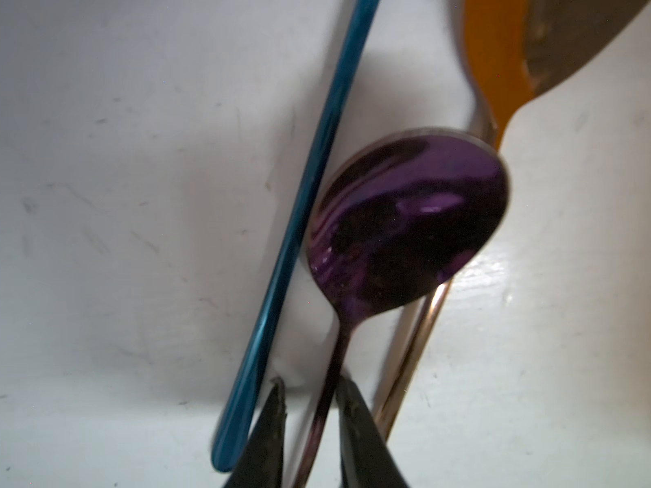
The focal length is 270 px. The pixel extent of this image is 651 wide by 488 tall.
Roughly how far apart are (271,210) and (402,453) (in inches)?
3.92

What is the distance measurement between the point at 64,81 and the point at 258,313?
0.07 meters

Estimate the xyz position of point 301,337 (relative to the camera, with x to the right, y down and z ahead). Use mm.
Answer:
(-8, 28, 87)

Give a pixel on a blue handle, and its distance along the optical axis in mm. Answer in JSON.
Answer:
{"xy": [294, 237], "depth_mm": 74}

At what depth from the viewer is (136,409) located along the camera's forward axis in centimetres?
9.3

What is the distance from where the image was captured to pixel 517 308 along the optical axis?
0.09m

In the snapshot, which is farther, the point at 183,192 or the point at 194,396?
the point at 194,396

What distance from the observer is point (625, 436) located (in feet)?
0.35

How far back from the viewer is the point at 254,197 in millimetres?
71

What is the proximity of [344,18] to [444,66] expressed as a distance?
25 mm

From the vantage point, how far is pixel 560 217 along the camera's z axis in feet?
0.25

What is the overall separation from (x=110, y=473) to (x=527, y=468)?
0.531 ft

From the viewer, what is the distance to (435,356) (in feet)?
0.30

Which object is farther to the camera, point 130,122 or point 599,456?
point 599,456

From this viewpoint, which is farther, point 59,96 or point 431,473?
point 431,473

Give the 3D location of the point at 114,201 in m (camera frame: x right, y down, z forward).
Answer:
(-0.056, -0.011, 0.069)

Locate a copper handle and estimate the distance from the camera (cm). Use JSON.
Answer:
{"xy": [412, 351], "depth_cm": 8.9}

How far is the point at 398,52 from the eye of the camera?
6.2 cm

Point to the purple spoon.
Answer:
(408, 220)

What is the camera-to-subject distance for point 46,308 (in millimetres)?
78
